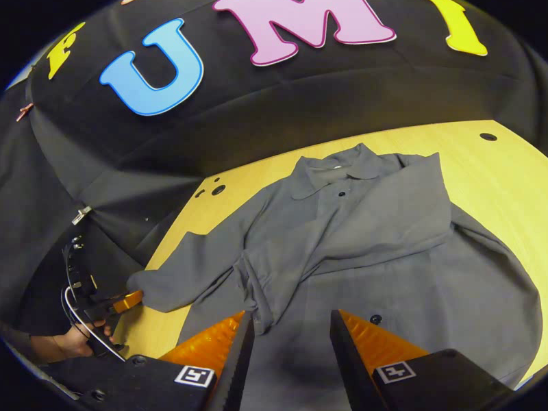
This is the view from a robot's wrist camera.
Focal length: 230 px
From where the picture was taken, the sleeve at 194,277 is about 39 centimetres away.
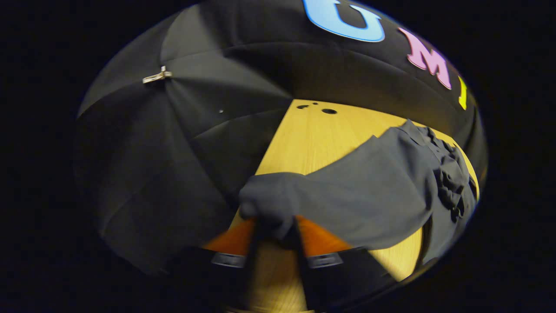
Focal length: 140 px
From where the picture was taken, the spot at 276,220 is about 13 centimetres away.
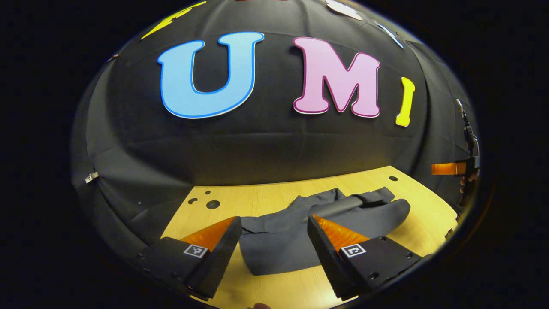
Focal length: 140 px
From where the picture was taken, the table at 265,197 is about 48 centimetres away.
